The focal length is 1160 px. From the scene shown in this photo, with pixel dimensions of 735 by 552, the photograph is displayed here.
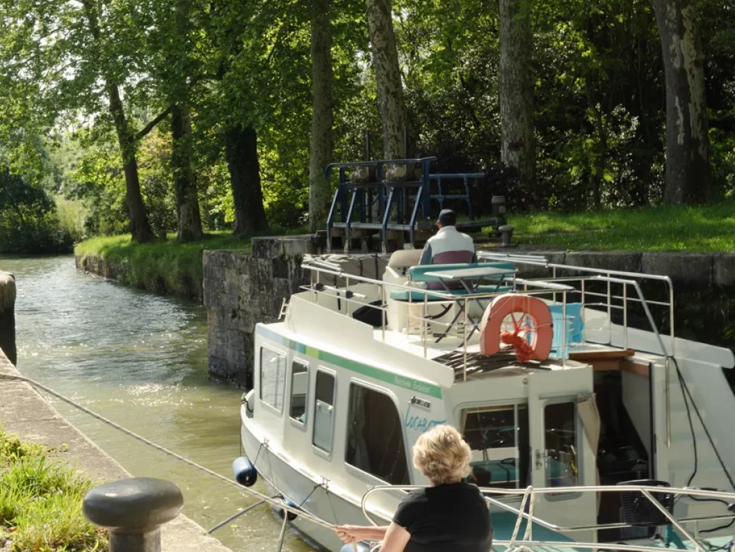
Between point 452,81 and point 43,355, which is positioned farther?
point 452,81

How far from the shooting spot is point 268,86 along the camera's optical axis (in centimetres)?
2863

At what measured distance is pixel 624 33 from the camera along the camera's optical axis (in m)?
27.3

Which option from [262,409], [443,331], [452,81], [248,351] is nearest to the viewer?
[443,331]

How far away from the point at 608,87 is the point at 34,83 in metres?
17.1

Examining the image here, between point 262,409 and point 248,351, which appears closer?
point 262,409

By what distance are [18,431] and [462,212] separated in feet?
52.5

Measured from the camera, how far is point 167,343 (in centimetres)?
2447

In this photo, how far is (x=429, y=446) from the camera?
5.10 meters

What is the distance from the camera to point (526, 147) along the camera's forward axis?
2326cm

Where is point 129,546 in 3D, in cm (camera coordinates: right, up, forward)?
(-99, -113, 477)

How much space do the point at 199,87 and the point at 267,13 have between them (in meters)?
6.20

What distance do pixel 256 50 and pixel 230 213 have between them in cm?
1653

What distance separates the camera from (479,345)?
8648 mm

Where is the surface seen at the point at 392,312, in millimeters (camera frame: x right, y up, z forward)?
(211, -309, 9880)

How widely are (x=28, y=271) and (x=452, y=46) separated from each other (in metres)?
24.6

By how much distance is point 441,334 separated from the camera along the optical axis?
9.25 m

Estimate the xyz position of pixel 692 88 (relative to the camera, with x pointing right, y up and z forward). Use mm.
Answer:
(5514, 3190, 20081)

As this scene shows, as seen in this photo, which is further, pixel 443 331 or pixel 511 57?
pixel 511 57

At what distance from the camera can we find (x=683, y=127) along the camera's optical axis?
20.1 metres

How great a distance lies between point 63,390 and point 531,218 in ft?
28.6

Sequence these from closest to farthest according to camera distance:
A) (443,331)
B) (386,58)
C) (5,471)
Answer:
(5,471) < (443,331) < (386,58)

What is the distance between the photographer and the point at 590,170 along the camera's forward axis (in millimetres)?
26137
